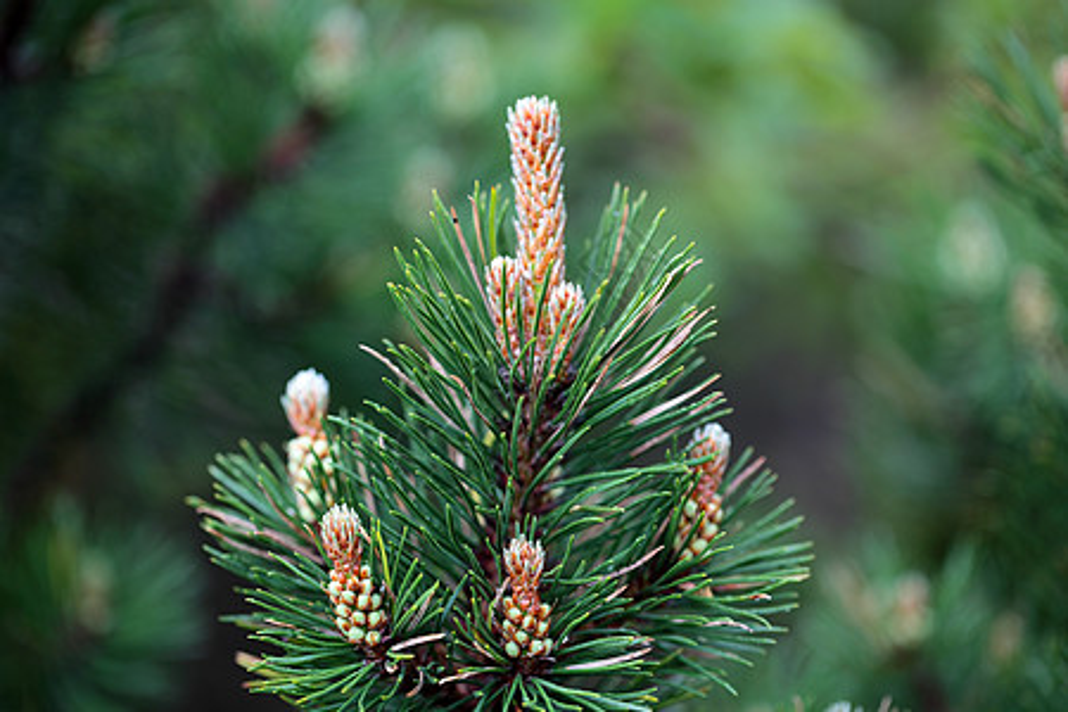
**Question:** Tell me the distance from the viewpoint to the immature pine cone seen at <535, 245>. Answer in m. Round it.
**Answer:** Close to 0.30 m.

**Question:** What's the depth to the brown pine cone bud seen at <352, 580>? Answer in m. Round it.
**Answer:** It's 0.30 m away.

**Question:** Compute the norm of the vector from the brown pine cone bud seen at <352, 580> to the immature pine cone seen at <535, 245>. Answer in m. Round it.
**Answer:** 0.08 m

